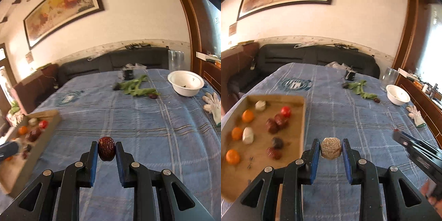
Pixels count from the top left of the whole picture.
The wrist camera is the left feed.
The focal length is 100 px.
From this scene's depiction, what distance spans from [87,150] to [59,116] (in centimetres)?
17.3

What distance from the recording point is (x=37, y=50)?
1.617 m

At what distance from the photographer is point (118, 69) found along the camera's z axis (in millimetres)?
1280

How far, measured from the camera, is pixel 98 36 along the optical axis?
1.313 metres

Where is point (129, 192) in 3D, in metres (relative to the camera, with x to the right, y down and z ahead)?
(0.032, 0.131, 0.127)

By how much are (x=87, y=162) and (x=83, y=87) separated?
1.722ft

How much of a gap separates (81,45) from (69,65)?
394 millimetres

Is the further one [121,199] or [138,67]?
[138,67]

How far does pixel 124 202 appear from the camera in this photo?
11.3 centimetres

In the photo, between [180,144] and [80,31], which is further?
[80,31]

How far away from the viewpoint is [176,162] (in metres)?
0.149

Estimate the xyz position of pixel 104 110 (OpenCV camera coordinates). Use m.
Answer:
(-0.019, 0.001, 0.316)

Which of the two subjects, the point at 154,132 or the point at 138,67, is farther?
the point at 138,67

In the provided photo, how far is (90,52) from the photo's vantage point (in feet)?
4.882

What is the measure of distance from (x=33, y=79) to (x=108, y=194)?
1.766m

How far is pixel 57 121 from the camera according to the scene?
0.310 metres

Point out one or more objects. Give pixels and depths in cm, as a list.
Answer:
- glossy dark-red wrinkled date (106, 151): 10.9 cm

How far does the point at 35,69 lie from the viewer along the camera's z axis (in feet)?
6.385
